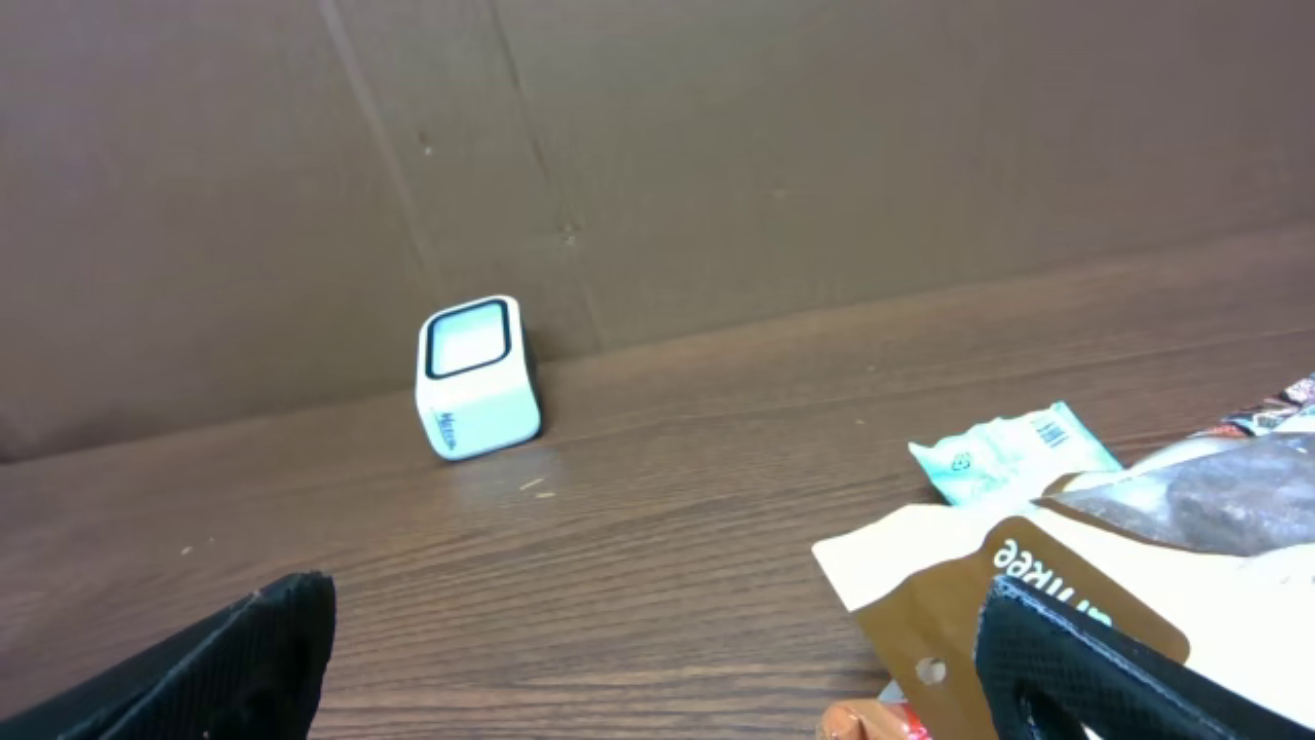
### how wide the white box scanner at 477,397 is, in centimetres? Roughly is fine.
10cm

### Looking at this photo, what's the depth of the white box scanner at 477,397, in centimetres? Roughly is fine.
52cm

